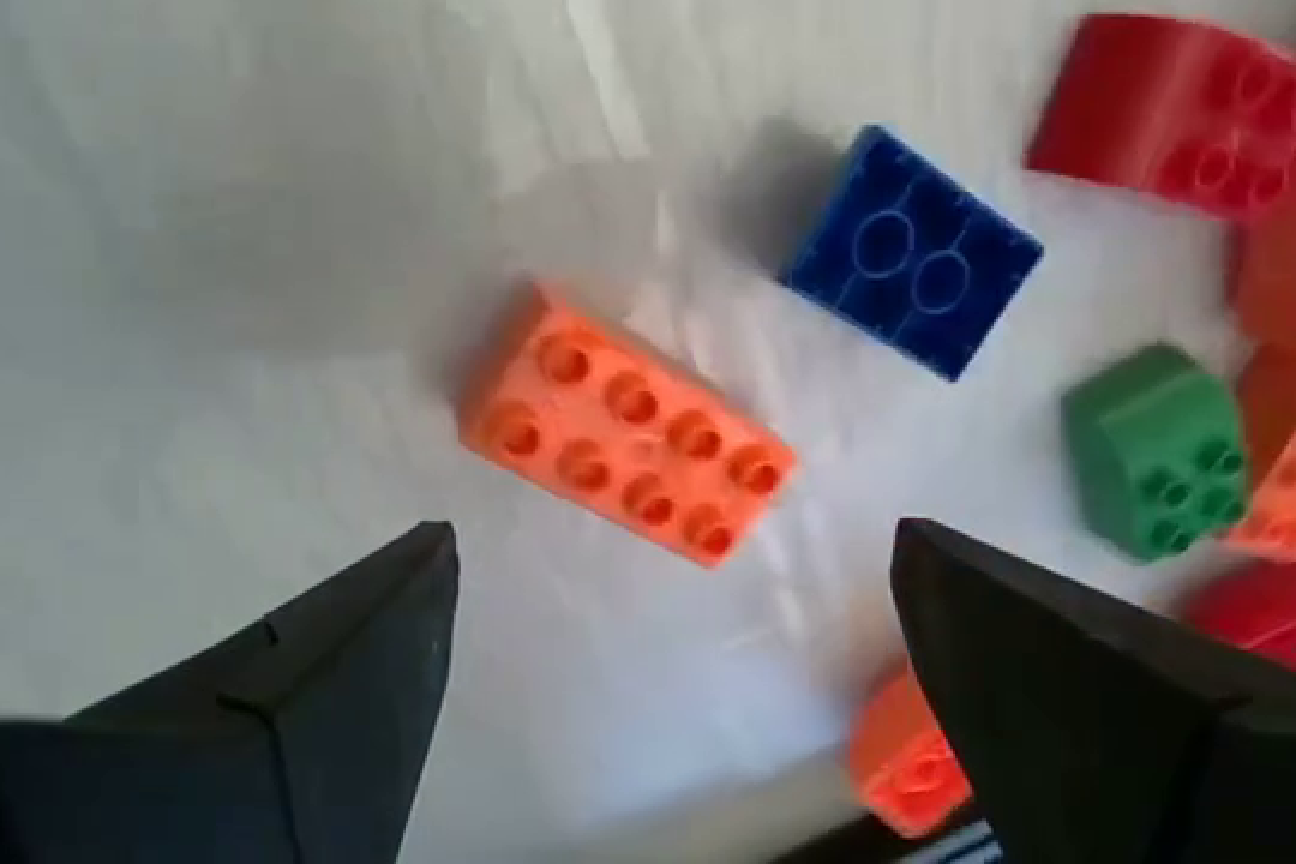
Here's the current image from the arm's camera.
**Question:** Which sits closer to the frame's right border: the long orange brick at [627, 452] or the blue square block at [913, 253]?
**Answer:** the blue square block

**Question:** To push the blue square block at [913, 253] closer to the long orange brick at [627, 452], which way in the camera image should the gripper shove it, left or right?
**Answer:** left

